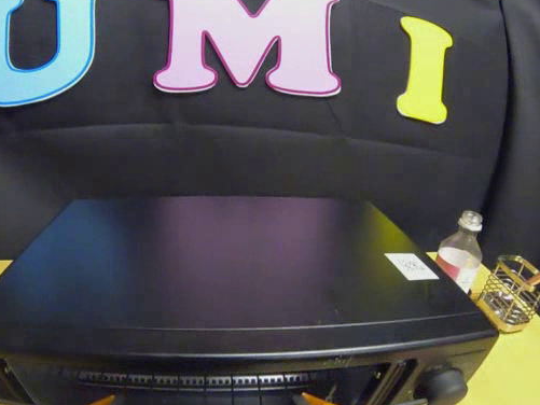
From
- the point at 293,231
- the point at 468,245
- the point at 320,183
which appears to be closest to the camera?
the point at 293,231

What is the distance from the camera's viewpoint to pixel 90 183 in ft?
1.97

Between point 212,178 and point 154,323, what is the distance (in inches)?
20.32

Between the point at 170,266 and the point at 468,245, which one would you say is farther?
the point at 468,245

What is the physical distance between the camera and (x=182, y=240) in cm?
26.0

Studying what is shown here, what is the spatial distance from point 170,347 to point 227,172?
21.26 inches

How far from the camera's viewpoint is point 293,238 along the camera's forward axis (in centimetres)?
27.8

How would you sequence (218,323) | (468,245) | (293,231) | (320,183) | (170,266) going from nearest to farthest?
1. (218,323)
2. (170,266)
3. (293,231)
4. (468,245)
5. (320,183)

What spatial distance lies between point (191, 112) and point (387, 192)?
463 mm

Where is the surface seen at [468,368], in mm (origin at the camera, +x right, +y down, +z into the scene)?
(141, 116, 186)

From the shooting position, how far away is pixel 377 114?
708 millimetres

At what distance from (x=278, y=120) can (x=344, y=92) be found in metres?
0.15

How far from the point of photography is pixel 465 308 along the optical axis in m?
0.20

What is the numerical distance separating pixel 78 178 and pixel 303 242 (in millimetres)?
501

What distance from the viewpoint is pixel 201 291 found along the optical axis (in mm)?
197

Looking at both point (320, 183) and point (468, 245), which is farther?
point (320, 183)

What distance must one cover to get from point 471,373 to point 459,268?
243mm

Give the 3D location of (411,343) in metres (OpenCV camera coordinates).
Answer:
(0.080, 0.082, 0.167)

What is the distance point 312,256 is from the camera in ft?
0.82

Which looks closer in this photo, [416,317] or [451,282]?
[416,317]

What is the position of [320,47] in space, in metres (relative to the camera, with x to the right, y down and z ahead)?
(0.110, -0.347, 0.624)

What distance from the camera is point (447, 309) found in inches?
7.82

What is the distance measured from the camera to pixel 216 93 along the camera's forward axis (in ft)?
2.00
